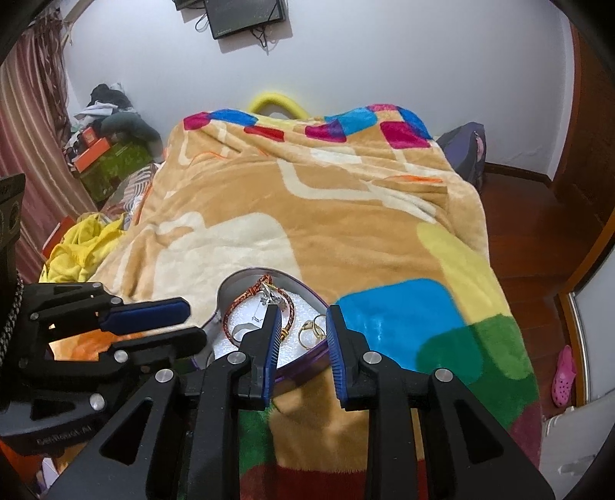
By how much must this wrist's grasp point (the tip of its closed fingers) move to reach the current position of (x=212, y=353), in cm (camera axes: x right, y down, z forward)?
(-6.1, 3.2, 1.6)

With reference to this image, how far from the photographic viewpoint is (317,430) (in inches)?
4.62

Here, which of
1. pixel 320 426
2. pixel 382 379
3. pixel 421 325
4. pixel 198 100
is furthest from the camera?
pixel 198 100

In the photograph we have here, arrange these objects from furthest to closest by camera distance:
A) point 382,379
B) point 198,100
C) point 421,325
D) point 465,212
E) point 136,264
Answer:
point 198,100 > point 465,212 > point 136,264 > point 421,325 > point 382,379

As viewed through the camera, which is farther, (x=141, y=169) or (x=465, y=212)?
(x=141, y=169)

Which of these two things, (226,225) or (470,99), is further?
(470,99)

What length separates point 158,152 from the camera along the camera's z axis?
146.8 centimetres

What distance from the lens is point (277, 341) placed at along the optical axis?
9.4 centimetres

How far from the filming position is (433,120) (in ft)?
3.42

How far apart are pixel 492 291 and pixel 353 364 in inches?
7.66

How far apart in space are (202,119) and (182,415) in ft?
2.27

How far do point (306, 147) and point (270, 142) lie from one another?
0.09 m

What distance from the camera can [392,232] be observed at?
228 mm

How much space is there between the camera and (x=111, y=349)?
3.13 inches

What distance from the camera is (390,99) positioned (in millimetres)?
1016

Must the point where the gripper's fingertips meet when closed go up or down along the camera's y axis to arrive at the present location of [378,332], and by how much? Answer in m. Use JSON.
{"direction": "down", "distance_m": 0.021}

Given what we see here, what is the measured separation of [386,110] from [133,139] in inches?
64.55

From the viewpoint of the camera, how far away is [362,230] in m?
0.23

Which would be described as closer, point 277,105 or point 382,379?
point 382,379

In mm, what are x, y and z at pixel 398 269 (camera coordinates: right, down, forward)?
(86, 13, 194)

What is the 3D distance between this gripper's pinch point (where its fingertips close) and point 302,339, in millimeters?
27

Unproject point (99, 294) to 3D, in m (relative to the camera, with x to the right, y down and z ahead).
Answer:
(-0.129, 0.026, 0.111)

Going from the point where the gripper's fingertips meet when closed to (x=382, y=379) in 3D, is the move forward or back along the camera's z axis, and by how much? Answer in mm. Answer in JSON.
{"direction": "back", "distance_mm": 65}

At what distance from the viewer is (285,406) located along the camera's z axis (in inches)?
5.23

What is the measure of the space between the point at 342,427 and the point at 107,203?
1342mm

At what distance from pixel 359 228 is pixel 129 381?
0.755 ft

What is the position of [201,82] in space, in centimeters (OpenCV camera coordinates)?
(-58.6, -103.0, 105.8)
